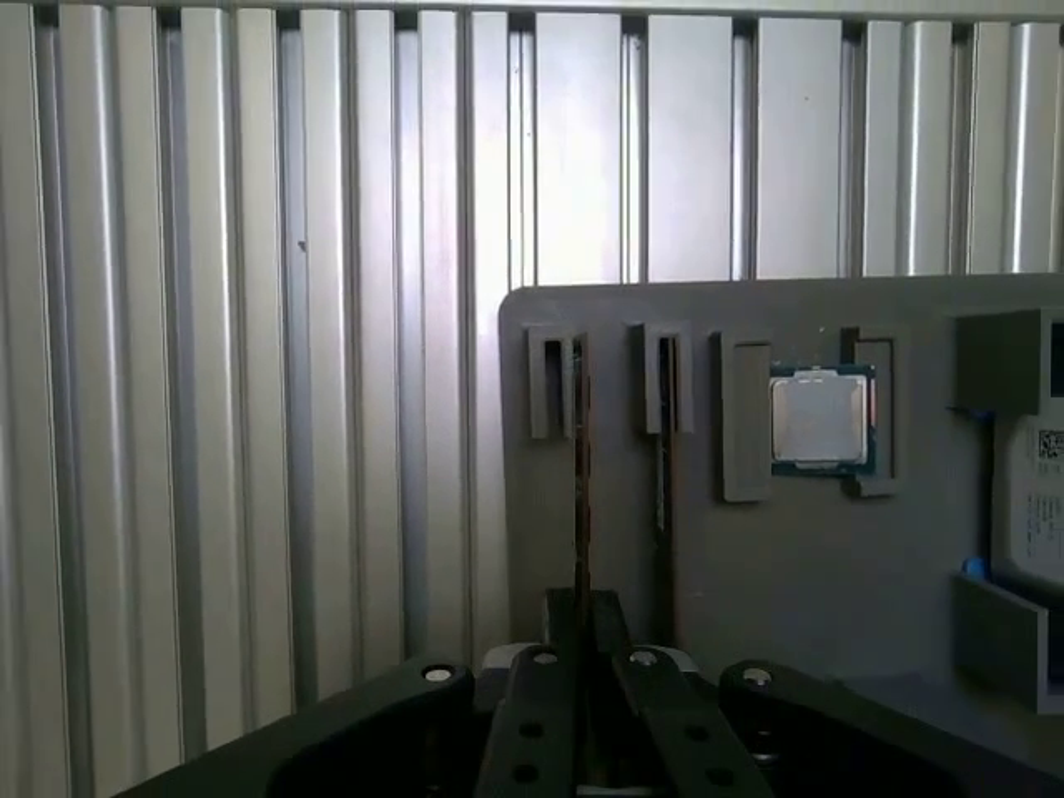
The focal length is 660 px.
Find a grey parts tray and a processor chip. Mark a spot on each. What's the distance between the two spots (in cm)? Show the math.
Grey parts tray: at (822, 574), depth ≈ 23.1 cm
Processor chip: at (822, 403), depth ≈ 21.9 cm
Difference across the image ≈ 6.1 cm
Depth difference = 23.1 − 21.9 = 1.2 cm
Distance = √(difference across the image² + depth difference²) = √(6.1² + 1.2²) = 6.2 cm
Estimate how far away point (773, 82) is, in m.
0.23
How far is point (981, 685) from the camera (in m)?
0.23
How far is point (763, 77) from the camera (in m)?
0.23
